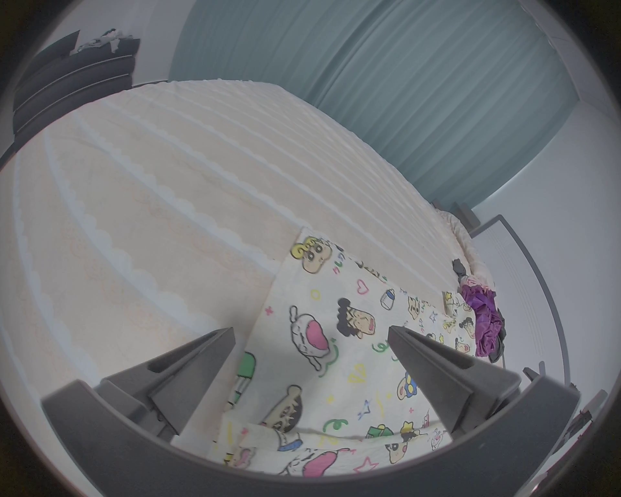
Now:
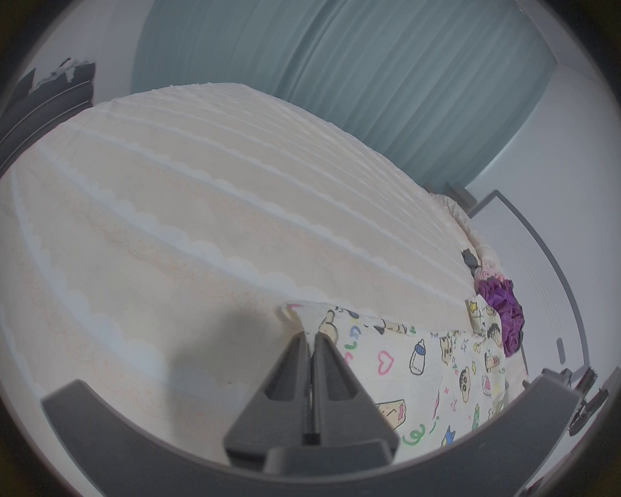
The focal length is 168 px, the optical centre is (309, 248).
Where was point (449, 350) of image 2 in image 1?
[416, 309]
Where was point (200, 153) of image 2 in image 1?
[258, 144]
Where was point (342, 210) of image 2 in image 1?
[348, 199]
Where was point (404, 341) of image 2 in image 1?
[377, 282]
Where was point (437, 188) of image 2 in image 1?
[445, 206]
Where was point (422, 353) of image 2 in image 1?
[391, 298]
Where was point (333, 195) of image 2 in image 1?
[343, 189]
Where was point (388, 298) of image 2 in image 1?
[370, 257]
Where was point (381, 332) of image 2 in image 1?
[360, 267]
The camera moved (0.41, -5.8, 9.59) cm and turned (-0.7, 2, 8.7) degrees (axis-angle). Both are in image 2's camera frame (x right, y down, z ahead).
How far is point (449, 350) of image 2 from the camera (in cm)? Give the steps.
In image 1: (416, 309)
Lens distortion: too large to triangulate
Depth ≈ 15.4 cm
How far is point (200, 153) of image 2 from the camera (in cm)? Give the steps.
In image 1: (258, 144)
Lens distortion: too large to triangulate
Depth ≈ 16.9 cm
